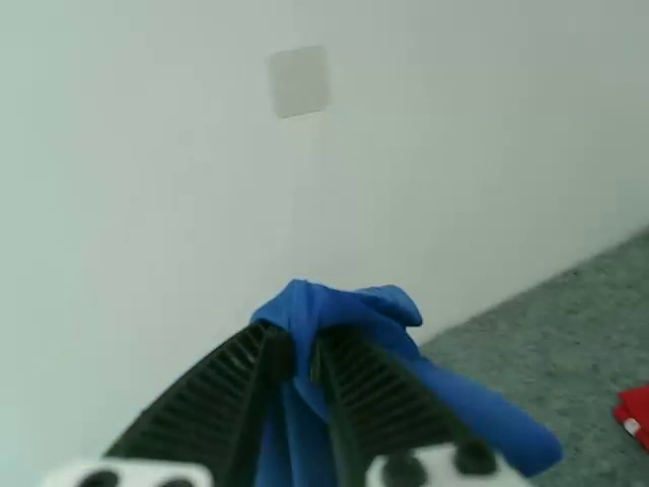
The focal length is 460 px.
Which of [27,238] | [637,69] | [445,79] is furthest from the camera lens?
[637,69]

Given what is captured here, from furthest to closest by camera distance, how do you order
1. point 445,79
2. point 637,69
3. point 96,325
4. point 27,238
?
1. point 637,69
2. point 445,79
3. point 96,325
4. point 27,238

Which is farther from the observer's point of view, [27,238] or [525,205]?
[525,205]

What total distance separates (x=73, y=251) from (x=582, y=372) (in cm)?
53.5

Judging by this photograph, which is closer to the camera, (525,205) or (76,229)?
(76,229)

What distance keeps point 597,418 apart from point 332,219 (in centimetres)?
33.4

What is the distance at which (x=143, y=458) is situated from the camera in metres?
0.079

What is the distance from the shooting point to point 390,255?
21.64 inches

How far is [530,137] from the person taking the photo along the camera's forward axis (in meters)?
0.566

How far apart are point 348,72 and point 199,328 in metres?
0.299

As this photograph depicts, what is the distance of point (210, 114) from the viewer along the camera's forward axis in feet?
1.367

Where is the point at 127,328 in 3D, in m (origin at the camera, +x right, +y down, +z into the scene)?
(-0.188, 0.080, 0.442)

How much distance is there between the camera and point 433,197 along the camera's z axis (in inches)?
21.42

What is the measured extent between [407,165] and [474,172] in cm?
9.5

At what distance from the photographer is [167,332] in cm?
45.9

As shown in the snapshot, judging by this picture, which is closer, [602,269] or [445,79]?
[445,79]

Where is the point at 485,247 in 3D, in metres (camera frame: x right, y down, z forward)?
(0.213, 0.003, 0.603)

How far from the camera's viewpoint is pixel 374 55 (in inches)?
18.05

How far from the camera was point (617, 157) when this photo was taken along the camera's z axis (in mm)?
636

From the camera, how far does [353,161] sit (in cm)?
48.8

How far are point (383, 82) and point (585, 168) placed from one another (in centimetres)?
33.6

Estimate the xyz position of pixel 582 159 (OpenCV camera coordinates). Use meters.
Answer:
(0.347, -0.114, 0.614)

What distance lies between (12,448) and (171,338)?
17.6 centimetres
